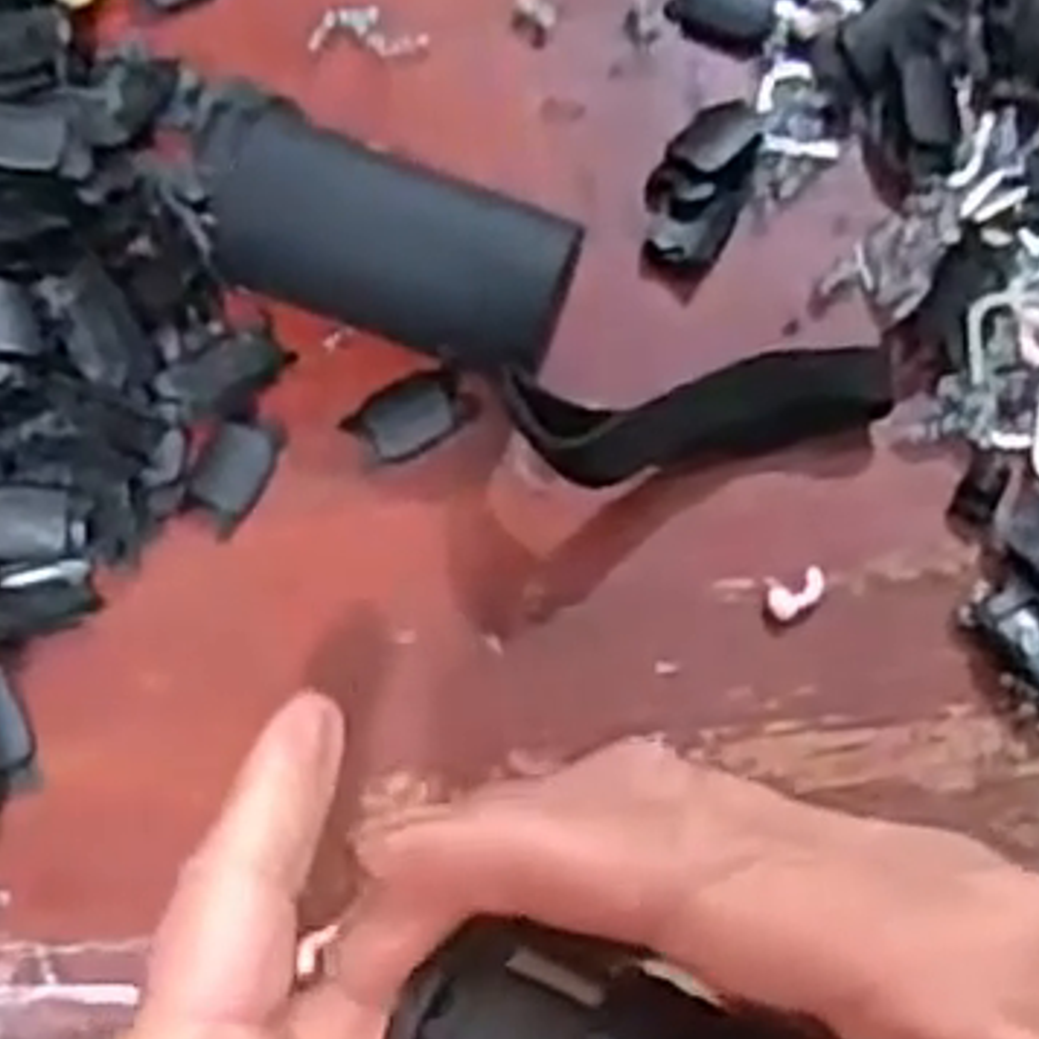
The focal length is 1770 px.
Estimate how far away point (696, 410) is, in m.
0.312
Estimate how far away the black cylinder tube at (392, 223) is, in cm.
32.2
